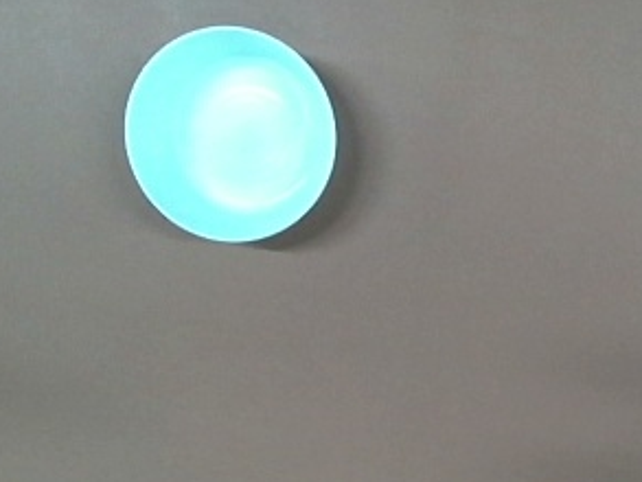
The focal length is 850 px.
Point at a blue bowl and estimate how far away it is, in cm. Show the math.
Position in the image: (233, 134)
Endpoints: (231, 27), (231, 242)
Apparent span = 242 − 27 = 215 px
Physical span ≈ 12.2 cm
Distance from the camera = focal length × physical span / apparent span = 850 × 12.2 / 215 = 48.2 cm
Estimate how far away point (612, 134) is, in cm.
51.5
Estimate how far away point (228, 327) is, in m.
0.542
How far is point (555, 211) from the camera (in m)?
0.525
